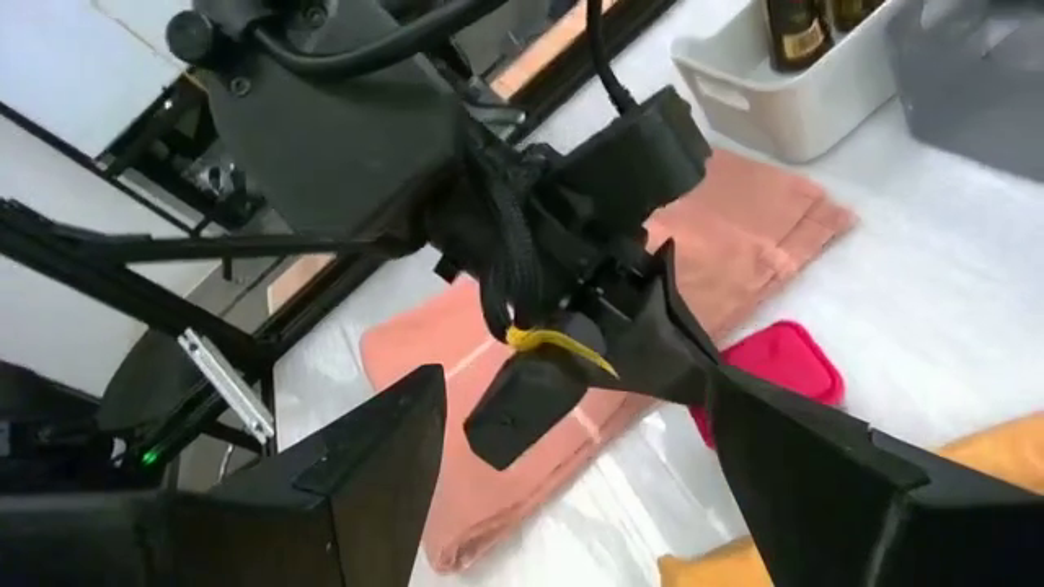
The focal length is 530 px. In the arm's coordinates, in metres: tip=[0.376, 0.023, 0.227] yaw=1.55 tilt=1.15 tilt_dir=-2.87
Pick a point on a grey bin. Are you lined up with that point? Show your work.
Grey bin: at (981, 82)
Spot straight below the gripper: below the image
Error right in the image ≈ 0.168 m
Error up in the image ≈ 0.211 m
Image right, in the arm's axes = (cos(yaw), sin(yaw)) = (cos(1.55), sin(1.55)) = (0.021, 1.000)
Image up, in the arm's axes = (-sin(yaw), cos(yaw)) = (-1.000, 0.021)
Move = error right × image right + error up × image up = 0.168 × (0.021, 1.000) + 0.211 × (-1.000, 0.021) = (-0.207, 0.172) m
New position = tip + move = (0.376, 0.023) + (-0.207, 0.172) = (0.169, 0.195) m
Length of the move = √((-0.207)² + 0.172²) = 0.269 m
Lined up (within 0.02 m)? 0.269 ≥ 0.02, so no
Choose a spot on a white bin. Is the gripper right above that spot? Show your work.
White bin: at (785, 113)
Spot straight below the gripper: below the image
Error right in the image ≈ 0.083 m
Error up in the image ≈ 0.269 m
Image right, in the arm's axes = (cos(yaw), sin(yaw)) = (cos(1.55), sin(1.55)) = (0.021, 1.000)
Image up, in the arm's axes = (-sin(yaw), cos(yaw)) = (-1.000, 0.021)
Move = error right × image right + error up × image up = 0.083 × (0.021, 1.000) + 0.269 × (-1.000, 0.021) = (-0.267, 0.089) m
New position = tip + move = (0.376, 0.023) + (-0.267, 0.089) = (0.109, 0.112) m
Length of the move = √((-0.267)² + 0.089²) = 0.281 m
Lined up (within 0.02 m)? 0.281 ≥ 0.02, so no
